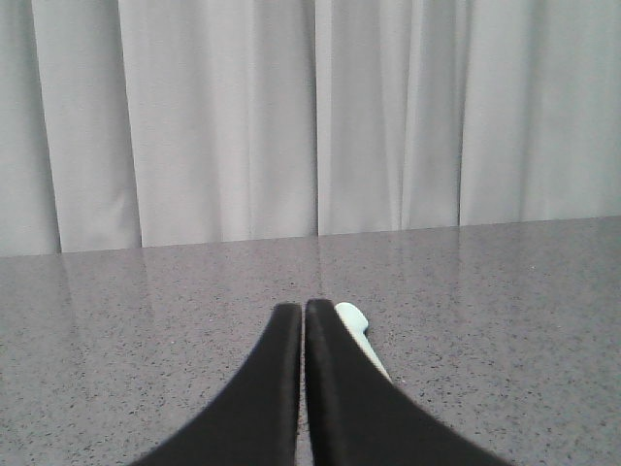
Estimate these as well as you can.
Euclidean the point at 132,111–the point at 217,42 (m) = 0.16
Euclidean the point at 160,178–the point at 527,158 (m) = 0.58
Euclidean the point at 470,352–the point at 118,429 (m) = 0.27
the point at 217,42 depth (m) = 0.71
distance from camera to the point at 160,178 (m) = 0.73
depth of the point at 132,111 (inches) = 28
